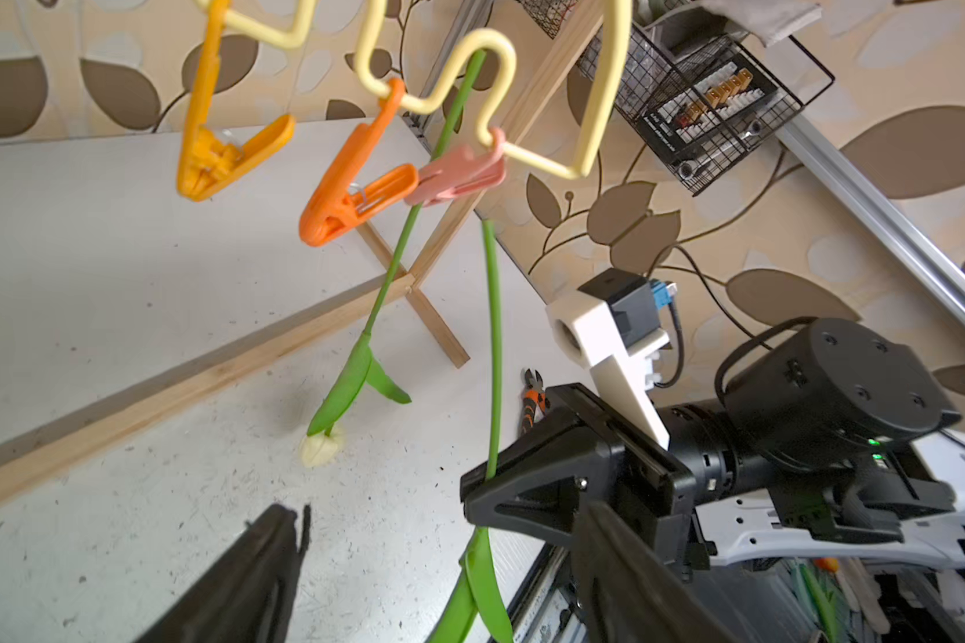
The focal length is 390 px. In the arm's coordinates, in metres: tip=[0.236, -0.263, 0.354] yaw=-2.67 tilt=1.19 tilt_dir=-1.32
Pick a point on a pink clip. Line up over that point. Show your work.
Pink clip: at (463, 177)
Going straight down, the gripper lands at: (248, 600)
Error right in the image ≈ 0.008 m
Error up in the image ≈ 0.128 m
Image right, in the arm's axes = (cos(yaw), sin(yaw)) = (cos(-2.67), sin(-2.67)) = (-0.891, -0.454)
Image up, in the arm's axes = (-sin(yaw), cos(yaw)) = (0.454, -0.891)
Move = error right × image right + error up × image up = 0.008 × (-0.891, -0.454) + 0.128 × (0.454, -0.891) = (0.051, -0.118) m
New position = tip + move = (0.236, -0.263) + (0.051, -0.118) = (0.287, -0.381) m
Distance to move = √(0.051² + (-0.118)²) = 0.129 m
Already lined up (within 0.02 m)? 0.129 ≥ 0.02, so no
